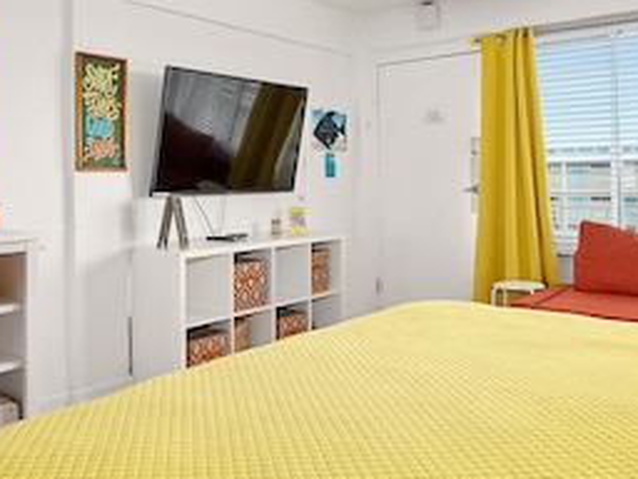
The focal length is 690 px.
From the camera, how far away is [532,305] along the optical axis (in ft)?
12.6

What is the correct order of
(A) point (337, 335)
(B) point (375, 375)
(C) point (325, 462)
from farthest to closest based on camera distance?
(A) point (337, 335), (B) point (375, 375), (C) point (325, 462)

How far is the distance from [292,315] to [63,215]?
5.21ft

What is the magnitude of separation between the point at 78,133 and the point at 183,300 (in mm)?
980

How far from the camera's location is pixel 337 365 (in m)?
1.69

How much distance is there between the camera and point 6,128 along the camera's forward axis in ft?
10.2

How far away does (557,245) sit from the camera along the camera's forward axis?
4536 millimetres

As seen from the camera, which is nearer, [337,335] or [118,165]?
[337,335]

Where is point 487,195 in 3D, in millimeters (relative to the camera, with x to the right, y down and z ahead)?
(1096, -283, 4586)

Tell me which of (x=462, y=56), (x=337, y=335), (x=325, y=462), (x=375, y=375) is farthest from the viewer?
(x=462, y=56)

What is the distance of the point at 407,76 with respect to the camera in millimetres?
5087

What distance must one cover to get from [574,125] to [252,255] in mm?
2195

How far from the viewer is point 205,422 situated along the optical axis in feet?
4.17

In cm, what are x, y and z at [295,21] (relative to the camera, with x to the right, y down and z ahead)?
(-17, -147, 469)

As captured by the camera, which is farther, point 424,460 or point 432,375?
point 432,375

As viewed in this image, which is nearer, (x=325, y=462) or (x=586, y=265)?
(x=325, y=462)

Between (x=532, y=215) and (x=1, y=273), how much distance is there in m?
3.10

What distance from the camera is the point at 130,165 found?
369cm

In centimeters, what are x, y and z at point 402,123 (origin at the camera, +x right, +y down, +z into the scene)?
(61, -85, 513)

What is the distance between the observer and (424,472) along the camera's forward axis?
3.48 ft

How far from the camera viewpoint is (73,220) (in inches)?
133

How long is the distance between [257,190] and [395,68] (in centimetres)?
159

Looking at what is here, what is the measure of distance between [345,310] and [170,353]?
77.6 inches
